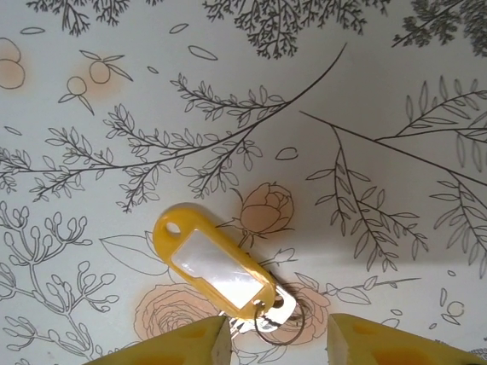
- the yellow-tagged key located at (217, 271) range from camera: 114 millimetres
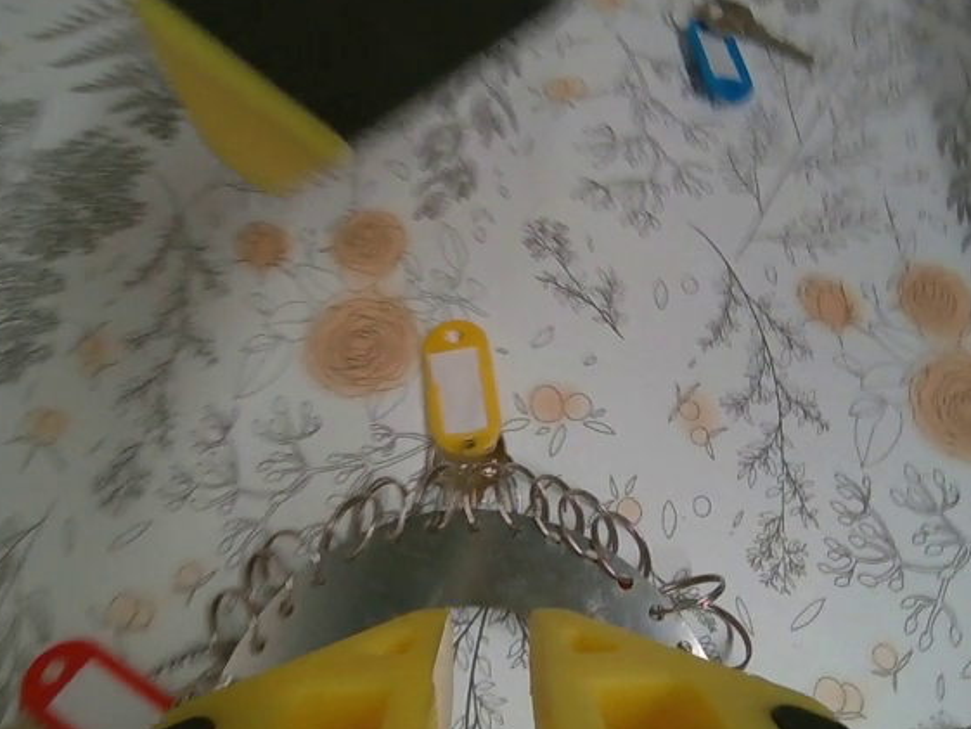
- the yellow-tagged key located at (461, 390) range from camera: 222 millimetres
